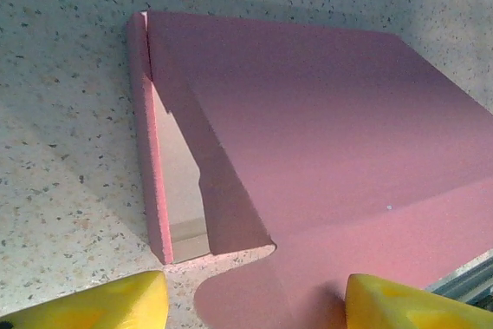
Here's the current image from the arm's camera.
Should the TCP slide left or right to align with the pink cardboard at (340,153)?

Right.

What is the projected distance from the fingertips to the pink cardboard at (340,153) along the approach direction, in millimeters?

62 millimeters.

